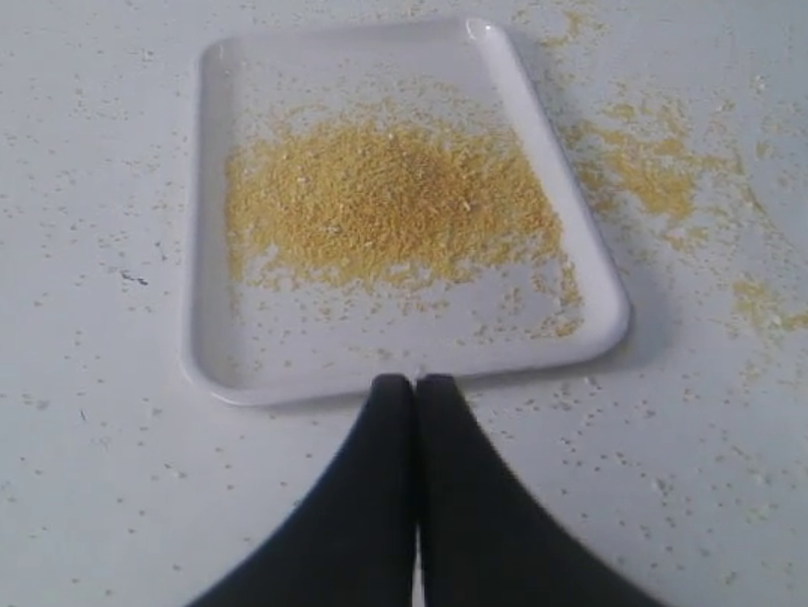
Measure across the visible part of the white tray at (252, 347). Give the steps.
Real size: about 19.1 cm
Edge pixels: (191, 227), (574, 178)
Size in pixels = sqrt((574 - 191)^2 + (227 - 178)^2) = 386 px
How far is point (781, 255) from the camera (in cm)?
35.5
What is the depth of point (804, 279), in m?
0.345
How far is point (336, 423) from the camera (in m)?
0.294
